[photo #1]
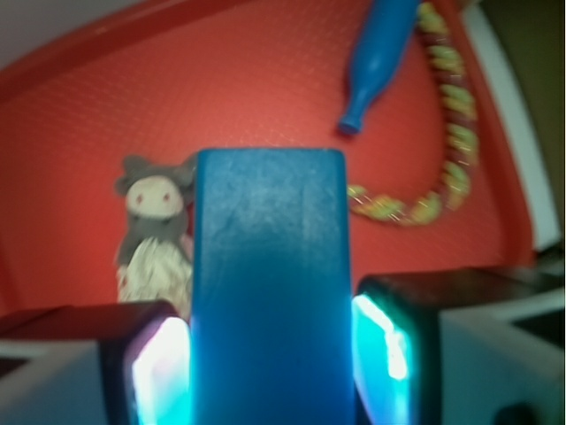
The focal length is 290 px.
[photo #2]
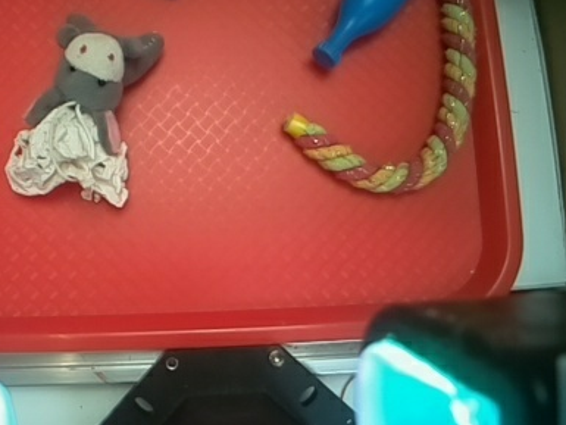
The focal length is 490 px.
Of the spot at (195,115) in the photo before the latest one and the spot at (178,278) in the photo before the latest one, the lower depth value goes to the spot at (178,278) in the photo before the latest one.
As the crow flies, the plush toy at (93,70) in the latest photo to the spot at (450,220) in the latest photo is 0.230 metres.
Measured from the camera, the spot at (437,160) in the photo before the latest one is 0.214 metres away.
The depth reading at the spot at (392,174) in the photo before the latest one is 0.213 metres.
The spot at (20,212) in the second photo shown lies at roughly 0.265 metres from the camera.
